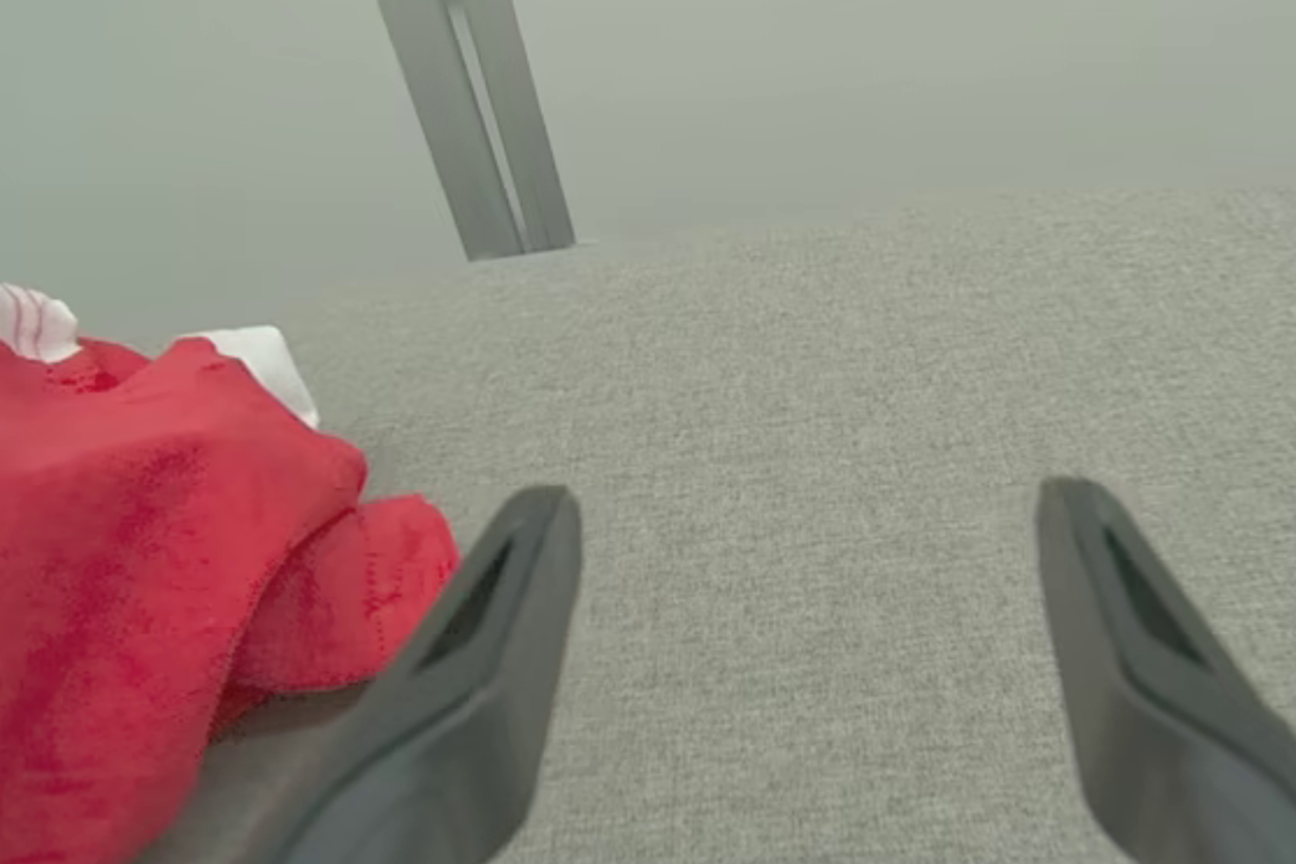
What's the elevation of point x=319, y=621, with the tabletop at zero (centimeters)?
2.6 cm

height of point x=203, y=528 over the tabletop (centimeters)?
6.0 cm

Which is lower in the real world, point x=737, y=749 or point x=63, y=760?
Point x=737, y=749

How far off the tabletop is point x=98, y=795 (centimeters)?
3.1 cm

